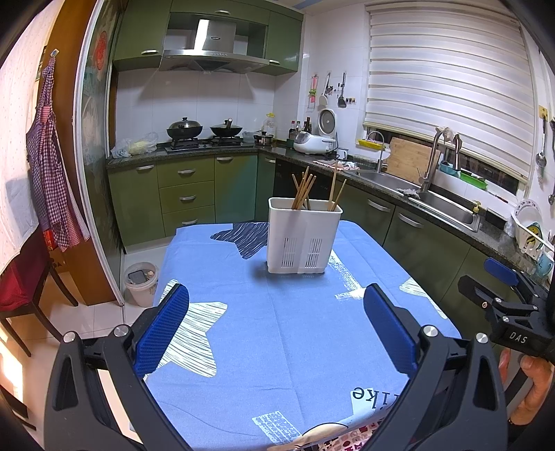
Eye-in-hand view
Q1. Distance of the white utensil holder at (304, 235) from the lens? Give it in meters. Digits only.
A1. 0.423

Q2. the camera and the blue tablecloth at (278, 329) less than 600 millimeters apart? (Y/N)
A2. Y.

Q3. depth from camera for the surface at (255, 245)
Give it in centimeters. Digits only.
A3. 56.4

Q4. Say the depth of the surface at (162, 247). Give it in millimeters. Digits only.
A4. 1683

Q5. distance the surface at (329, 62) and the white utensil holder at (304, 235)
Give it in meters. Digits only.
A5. 1.956

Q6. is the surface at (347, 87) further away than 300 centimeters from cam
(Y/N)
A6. N.

